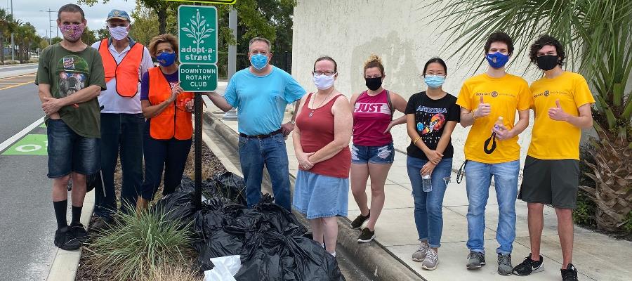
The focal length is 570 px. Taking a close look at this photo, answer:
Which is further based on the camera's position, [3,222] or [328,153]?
[3,222]

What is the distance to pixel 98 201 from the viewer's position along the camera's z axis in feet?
17.9

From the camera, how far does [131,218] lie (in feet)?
15.0

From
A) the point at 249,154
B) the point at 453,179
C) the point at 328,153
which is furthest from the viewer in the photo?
the point at 453,179

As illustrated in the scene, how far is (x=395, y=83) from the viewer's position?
10.0 meters

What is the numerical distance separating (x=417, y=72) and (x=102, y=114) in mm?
5574

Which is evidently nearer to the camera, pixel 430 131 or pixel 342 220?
pixel 430 131

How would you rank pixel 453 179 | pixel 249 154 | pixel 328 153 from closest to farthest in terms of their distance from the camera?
pixel 328 153, pixel 249 154, pixel 453 179

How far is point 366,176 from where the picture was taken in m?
5.06

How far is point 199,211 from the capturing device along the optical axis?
4.90 meters

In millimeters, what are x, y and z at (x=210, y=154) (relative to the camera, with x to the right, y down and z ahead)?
(-1842, 251, 9891)

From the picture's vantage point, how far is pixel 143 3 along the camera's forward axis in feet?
30.9

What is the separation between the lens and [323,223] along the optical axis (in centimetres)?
441

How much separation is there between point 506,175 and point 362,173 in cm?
128

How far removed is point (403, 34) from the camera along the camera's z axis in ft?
32.0

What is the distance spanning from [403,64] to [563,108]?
586cm

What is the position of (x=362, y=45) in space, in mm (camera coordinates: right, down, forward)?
(958, -1953, 11648)

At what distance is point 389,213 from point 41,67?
11.9ft

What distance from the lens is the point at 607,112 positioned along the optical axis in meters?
5.12

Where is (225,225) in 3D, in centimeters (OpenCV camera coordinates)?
(-71, 67, 449)

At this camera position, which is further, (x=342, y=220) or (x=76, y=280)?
(x=342, y=220)

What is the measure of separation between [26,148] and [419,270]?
833 centimetres

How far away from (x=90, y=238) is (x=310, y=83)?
1088 cm
